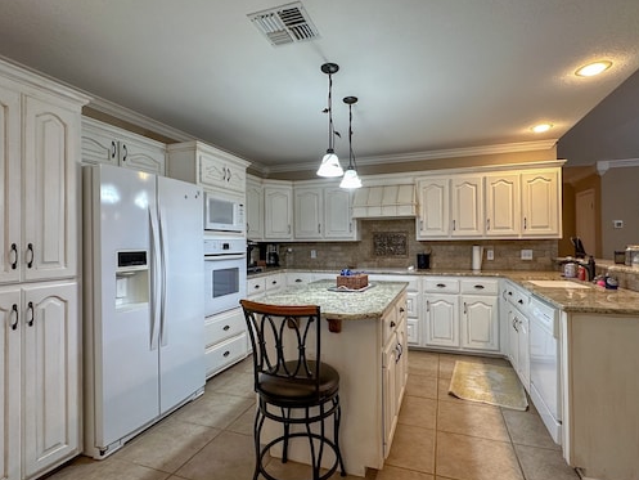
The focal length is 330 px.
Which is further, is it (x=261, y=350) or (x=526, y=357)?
(x=526, y=357)

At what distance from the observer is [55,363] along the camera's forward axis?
195 cm

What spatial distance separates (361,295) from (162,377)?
1606 mm

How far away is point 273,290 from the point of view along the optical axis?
4.38 metres

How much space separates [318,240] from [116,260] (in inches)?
116

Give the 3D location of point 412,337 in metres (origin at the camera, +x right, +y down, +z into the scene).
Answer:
(1.12, 1.18, 3.95)

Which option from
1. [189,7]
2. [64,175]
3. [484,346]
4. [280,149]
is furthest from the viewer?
[280,149]

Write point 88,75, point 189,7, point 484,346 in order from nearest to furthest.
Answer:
point 189,7 → point 88,75 → point 484,346

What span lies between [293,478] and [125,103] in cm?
313

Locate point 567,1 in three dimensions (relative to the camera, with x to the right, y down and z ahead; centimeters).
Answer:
(124, -118, 162)

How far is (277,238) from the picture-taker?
488cm

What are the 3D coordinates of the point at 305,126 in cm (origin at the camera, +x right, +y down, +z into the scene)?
(-14, -119, 350)

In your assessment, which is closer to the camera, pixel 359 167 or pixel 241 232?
pixel 241 232

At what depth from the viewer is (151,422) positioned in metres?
2.42

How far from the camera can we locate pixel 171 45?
80.7 inches

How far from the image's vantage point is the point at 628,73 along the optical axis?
232 cm

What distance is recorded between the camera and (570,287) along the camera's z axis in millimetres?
2539

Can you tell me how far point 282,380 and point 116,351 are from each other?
123cm

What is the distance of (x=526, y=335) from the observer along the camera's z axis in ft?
8.72

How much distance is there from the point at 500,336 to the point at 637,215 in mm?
3757

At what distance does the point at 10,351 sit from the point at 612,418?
320cm

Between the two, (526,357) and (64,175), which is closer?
(64,175)

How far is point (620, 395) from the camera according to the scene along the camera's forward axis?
1.73 m
